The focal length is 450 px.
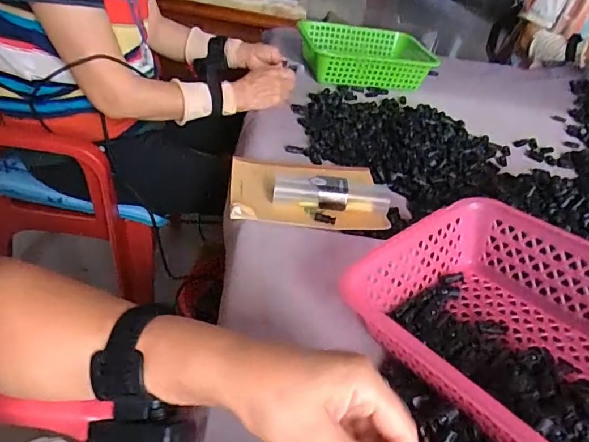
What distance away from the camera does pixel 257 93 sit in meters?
0.831

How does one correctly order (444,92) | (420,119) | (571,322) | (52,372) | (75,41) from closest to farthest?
(52,372) → (571,322) → (75,41) → (420,119) → (444,92)

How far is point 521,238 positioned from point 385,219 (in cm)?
16.9

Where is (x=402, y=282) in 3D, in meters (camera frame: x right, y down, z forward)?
(0.110, 0.062, 0.460)

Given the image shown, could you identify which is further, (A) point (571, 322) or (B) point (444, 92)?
(B) point (444, 92)

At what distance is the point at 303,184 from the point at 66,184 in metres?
0.479

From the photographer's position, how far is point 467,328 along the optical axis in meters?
0.438

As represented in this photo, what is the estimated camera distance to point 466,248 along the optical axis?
0.506 meters

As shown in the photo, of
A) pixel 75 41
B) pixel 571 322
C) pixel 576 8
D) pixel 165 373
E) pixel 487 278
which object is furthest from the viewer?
pixel 576 8

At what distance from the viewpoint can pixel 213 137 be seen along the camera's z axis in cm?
83.9

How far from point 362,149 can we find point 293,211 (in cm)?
21.2

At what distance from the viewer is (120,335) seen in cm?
29.6

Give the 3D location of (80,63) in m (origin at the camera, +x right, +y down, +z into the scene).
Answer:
(-0.300, -0.221, 0.633)

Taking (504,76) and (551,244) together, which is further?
(504,76)

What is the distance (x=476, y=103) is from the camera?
1092 mm

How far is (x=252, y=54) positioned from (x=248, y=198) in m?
0.482

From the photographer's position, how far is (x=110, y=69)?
660mm

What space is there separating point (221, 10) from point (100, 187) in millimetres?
1182

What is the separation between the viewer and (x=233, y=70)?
0.955m

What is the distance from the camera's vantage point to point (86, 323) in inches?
12.67

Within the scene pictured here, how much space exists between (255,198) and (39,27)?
0.402 m

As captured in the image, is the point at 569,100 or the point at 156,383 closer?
the point at 156,383

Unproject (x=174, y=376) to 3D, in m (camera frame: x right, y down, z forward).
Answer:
(-0.074, 0.095, 0.277)
